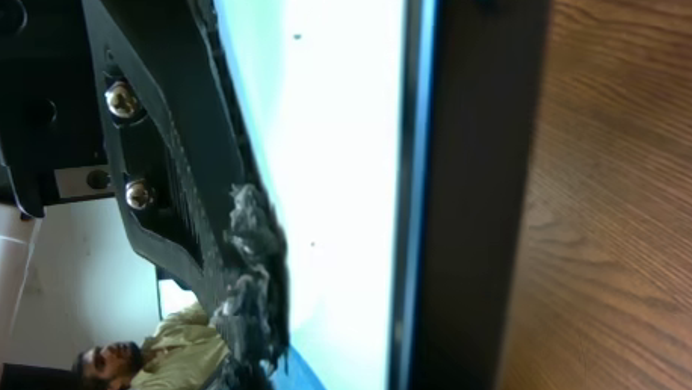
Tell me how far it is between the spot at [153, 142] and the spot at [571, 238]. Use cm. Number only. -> 35.4
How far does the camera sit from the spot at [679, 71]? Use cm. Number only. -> 29.3
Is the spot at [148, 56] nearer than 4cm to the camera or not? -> no
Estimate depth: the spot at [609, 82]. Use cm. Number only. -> 34.2
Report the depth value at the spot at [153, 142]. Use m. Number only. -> 0.101
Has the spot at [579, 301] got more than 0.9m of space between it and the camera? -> no
